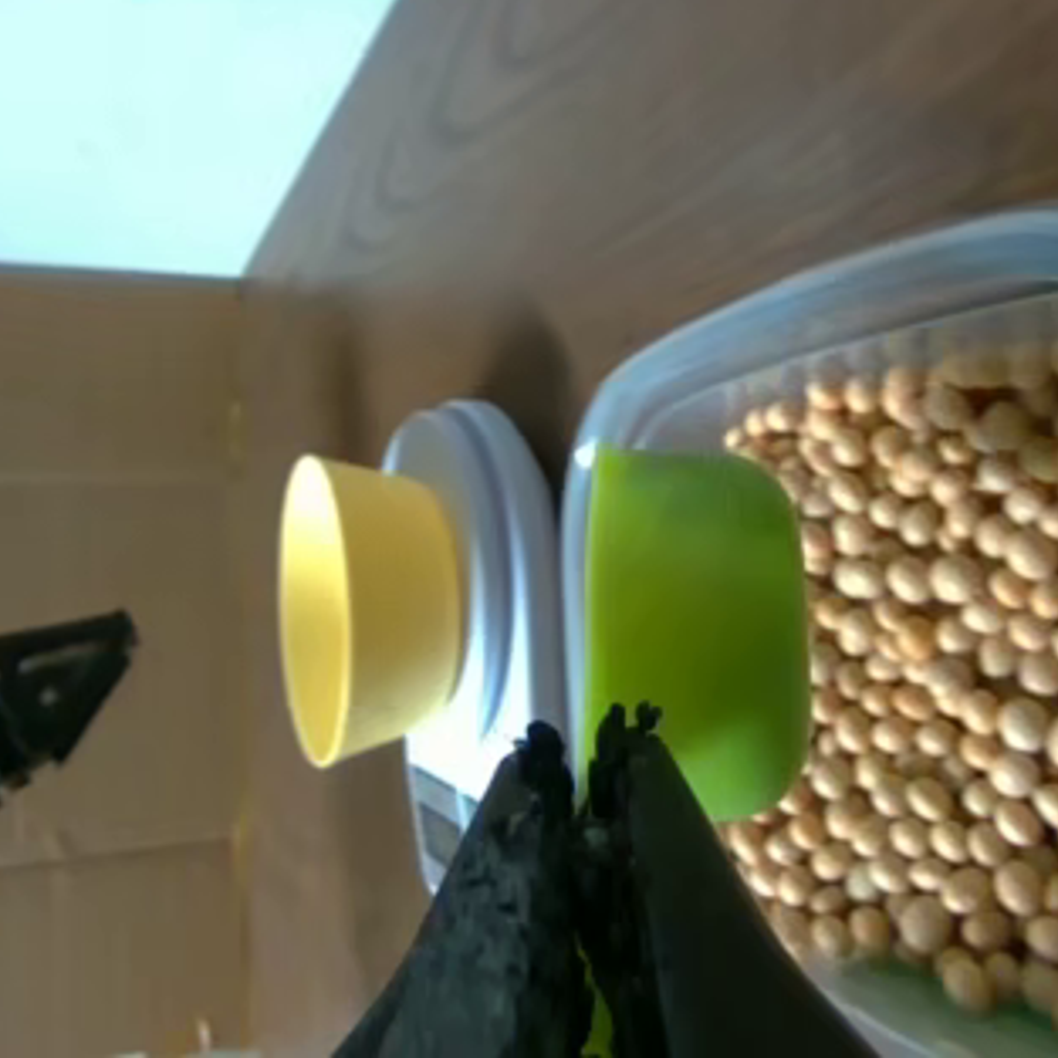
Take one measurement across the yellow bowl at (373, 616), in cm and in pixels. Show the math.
True span: about 10.1 cm
Opposite edges: (371, 471), (371, 748)
Apparent span = 748 - 471 = 277 px
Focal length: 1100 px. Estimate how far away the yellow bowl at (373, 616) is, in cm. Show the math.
Depth = focal length * true span / apparent span = 1100 * 10.1 / 277 = 40.1 cm
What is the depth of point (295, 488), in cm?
45.3
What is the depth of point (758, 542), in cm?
11.6
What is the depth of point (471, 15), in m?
0.518
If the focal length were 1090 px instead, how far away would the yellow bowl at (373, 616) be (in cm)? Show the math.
Depth = focal length * true span / apparent span = 1090 * 10.1 / 277 = 39.7 cm
